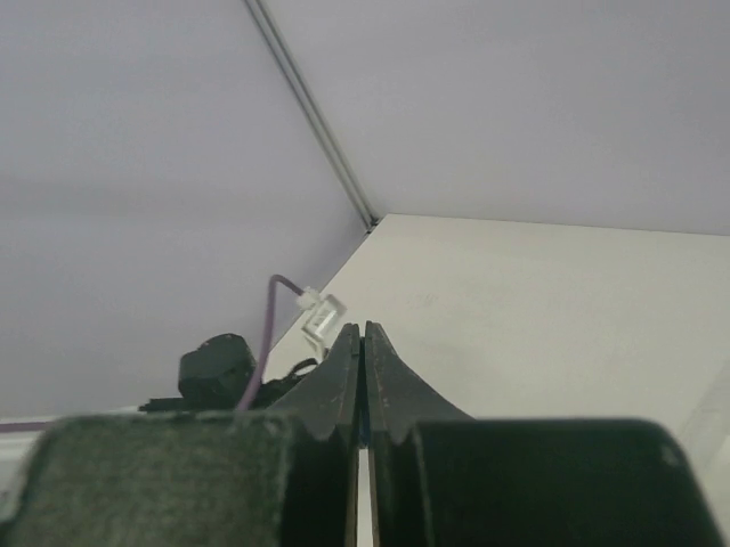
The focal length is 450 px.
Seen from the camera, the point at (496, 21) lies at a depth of 630 millimetres.
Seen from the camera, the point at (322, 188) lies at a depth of 1050 millimetres.
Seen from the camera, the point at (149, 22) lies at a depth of 732 millimetres.
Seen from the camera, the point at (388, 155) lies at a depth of 958 millimetres.
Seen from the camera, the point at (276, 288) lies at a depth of 1000 millimetres.
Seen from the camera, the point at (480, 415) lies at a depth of 616 millimetres.
